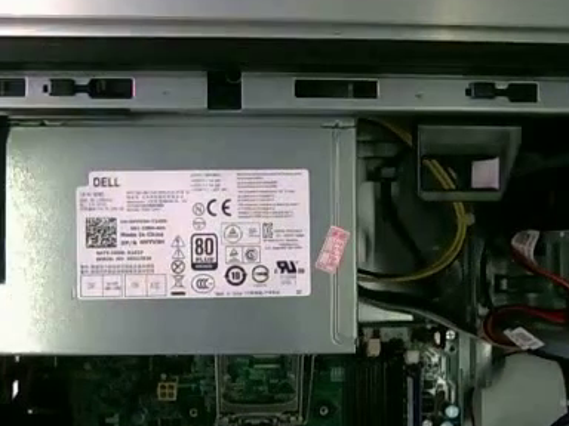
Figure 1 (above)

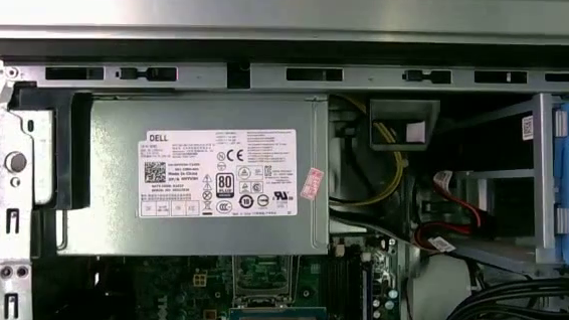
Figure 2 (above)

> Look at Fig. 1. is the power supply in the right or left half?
left
